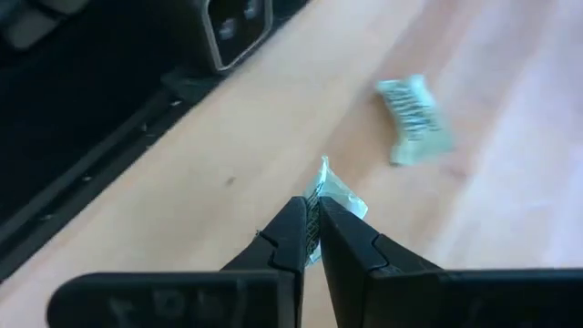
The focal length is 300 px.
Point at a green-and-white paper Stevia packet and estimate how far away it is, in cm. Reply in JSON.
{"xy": [424, 141], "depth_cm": 15.9}
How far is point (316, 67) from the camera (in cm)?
17.7
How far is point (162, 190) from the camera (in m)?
0.140
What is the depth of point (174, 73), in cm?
16.2
